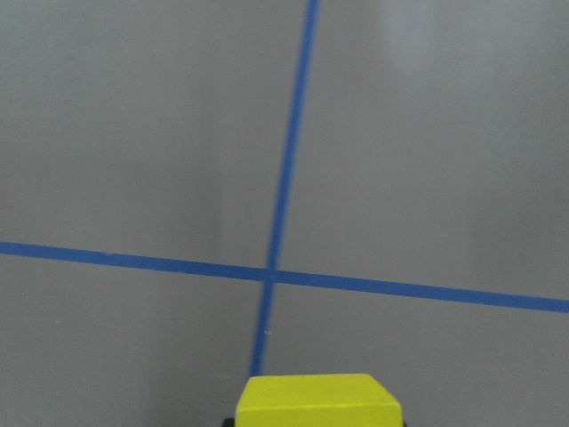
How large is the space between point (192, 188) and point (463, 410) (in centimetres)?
27.8

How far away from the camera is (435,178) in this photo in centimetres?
33.8

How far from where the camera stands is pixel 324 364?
1.066 feet

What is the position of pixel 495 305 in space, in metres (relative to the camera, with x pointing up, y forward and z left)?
(-0.071, 0.325, -0.167)

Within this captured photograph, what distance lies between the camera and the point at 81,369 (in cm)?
33.0

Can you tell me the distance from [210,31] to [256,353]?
0.896 ft

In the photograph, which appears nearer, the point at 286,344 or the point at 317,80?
the point at 286,344

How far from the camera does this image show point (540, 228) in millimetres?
332

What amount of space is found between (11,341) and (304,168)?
0.278 m

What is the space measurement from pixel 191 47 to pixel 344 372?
298 millimetres

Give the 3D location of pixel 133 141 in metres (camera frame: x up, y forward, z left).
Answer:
(0.062, 0.348, 0.127)

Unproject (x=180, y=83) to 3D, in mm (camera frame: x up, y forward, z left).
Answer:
(113, 352, 89)

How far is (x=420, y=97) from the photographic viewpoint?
34.5cm

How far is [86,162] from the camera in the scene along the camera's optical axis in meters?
0.347

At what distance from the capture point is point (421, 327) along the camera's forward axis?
12.82 inches

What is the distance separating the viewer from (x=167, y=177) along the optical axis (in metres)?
0.344

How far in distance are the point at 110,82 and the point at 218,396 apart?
27.6cm

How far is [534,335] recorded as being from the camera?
12.73 inches

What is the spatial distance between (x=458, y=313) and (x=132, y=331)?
10.23 inches
